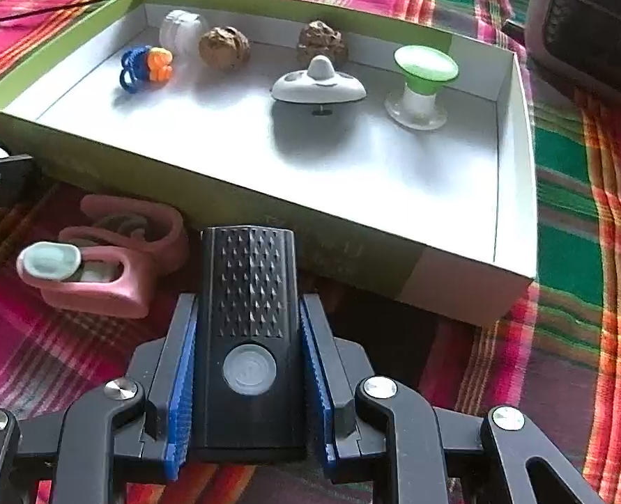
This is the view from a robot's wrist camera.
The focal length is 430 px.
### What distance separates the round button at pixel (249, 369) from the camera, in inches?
4.0 in.

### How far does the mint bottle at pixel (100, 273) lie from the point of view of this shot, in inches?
5.2 in.

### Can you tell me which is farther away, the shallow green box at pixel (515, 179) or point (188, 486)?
The shallow green box at pixel (515, 179).

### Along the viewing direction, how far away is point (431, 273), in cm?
12.9 cm.

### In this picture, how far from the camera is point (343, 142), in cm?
19.4 cm.

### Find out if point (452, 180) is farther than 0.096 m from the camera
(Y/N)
Y.

